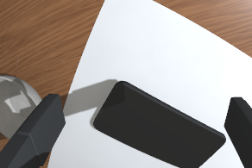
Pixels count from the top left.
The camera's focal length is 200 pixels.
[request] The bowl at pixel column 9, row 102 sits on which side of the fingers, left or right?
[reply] left
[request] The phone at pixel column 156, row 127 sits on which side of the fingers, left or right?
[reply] right
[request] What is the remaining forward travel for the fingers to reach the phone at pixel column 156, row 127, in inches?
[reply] 3.5
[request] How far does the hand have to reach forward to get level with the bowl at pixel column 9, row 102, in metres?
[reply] 0.101
